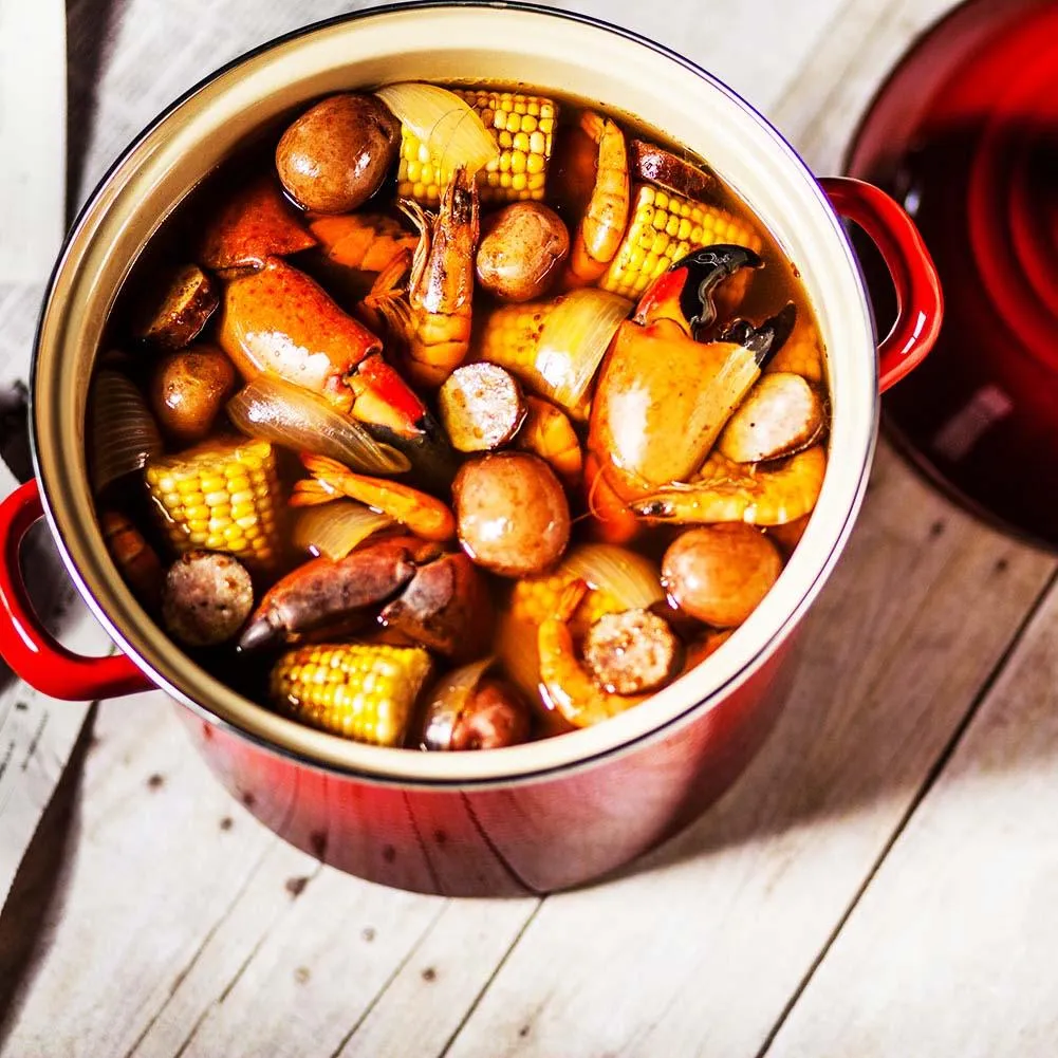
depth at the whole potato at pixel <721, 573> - 62.2 centimeters
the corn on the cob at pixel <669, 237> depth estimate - 66.3 centimeters
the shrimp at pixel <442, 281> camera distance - 65.2 centimeters
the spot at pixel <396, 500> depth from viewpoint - 64.2 centimeters
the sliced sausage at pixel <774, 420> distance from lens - 63.9 centimeters
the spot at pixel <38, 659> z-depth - 61.1 centimeters
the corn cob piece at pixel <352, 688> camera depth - 61.3 centimeters
